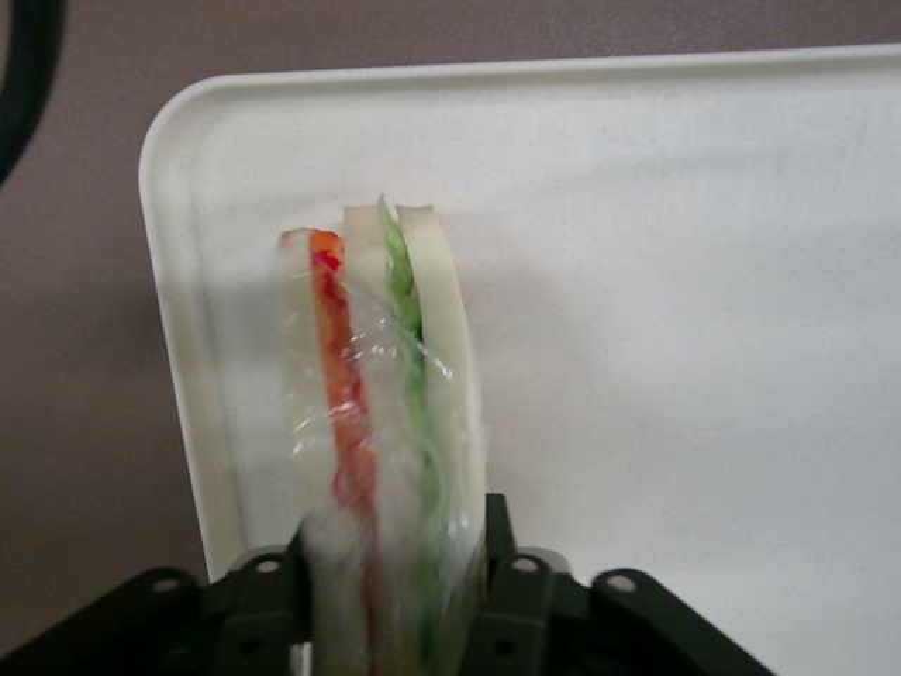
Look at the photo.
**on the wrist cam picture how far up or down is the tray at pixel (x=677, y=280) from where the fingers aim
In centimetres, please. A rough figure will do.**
Up 7 cm.

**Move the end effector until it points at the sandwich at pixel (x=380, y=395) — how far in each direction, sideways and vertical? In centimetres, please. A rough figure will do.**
Left 0 cm and up 5 cm.

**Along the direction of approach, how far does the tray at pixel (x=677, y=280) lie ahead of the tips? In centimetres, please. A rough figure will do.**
4 cm.

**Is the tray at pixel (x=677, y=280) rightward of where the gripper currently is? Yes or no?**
Yes.

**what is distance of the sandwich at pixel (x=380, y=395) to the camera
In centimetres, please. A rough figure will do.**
12 cm.

